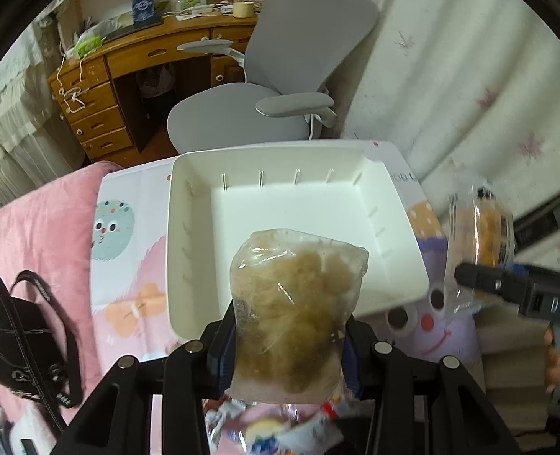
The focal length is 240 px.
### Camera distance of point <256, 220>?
0.361 metres or so.

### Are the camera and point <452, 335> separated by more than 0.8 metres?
No.

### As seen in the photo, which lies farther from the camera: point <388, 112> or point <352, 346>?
It would be point <388, 112>.

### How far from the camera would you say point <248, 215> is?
Close to 0.363 metres.

